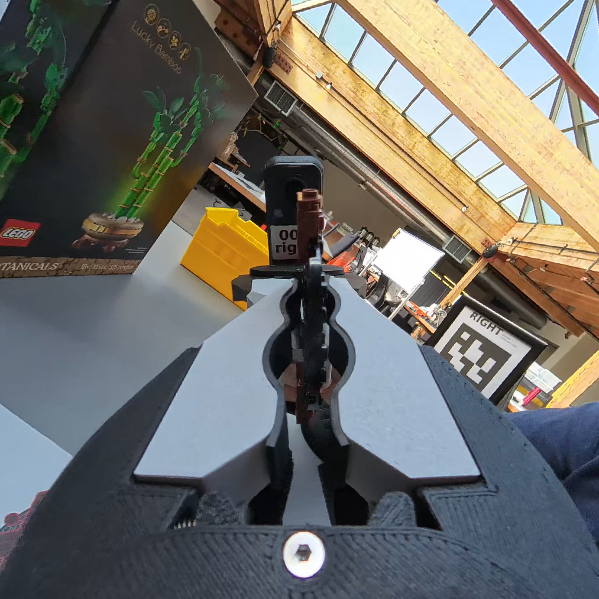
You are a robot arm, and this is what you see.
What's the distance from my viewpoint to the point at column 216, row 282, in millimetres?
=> 585 millimetres
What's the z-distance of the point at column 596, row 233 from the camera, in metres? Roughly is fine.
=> 4.20 metres
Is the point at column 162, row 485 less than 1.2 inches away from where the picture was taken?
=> no
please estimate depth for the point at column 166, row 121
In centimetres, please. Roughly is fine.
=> 32 centimetres
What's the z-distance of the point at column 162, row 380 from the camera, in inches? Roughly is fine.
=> 3 inches
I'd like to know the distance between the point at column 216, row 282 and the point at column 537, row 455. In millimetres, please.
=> 554 millimetres
